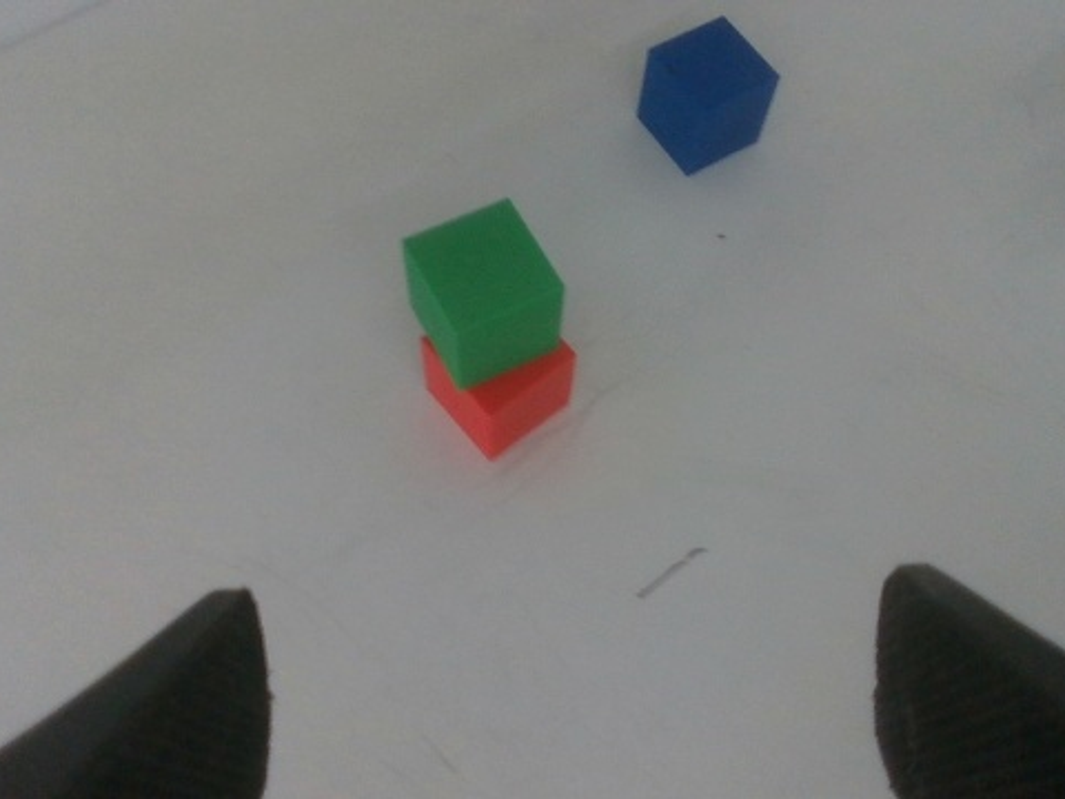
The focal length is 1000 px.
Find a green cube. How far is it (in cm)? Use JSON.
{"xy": [487, 287], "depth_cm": 39.6}
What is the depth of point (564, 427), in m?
0.492
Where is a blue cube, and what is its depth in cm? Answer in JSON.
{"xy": [708, 81], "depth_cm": 52.6}
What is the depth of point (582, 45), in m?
0.614
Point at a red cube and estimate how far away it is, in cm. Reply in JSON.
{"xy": [511, 402], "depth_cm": 43.6}
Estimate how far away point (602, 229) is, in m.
0.550
